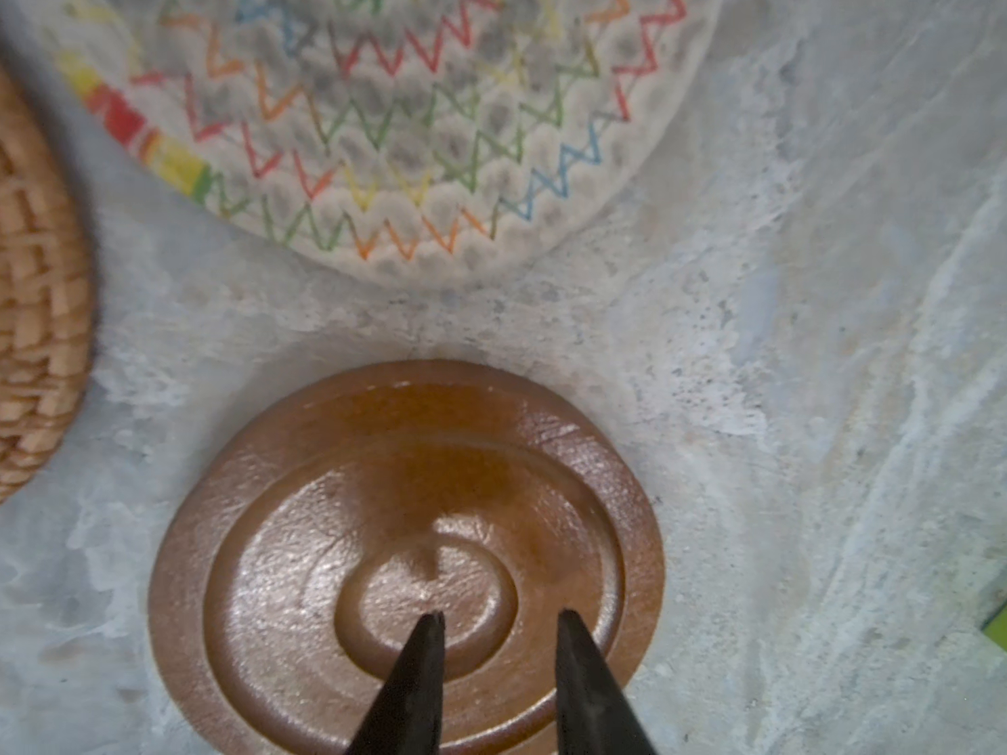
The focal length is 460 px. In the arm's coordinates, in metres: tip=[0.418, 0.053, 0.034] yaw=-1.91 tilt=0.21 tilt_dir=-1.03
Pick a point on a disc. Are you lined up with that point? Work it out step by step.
Disc: pixel (407, 506)
Spot straight below the gripper: (491, 594)
Gap right in the image ≈ -0.018 m
Gap up in the image ≈ 0.023 m
Image right, in the arm's axes = (cos(yaw), sin(yaw)) = (cos(-1.91), sin(-1.91)) = (-0.333, -0.943)
Image up, in the arm's axes = (-sin(yaw), cos(yaw)) = (0.943, -0.333)
Move = gap right * image right + gap up * image up = -0.018 * (-0.333, -0.943) + 0.023 * (0.943, -0.333) = (0.028, 0.009) m
Goal = tip + move = (0.418, 0.053) + (0.028, 0.009) = (0.446, 0.062) m
Length of the move = sqrt(0.028^2 + 0.009^2) = 0.029 m
Lined up (within 0.02 m)? 0.029 >= 0.02, so no
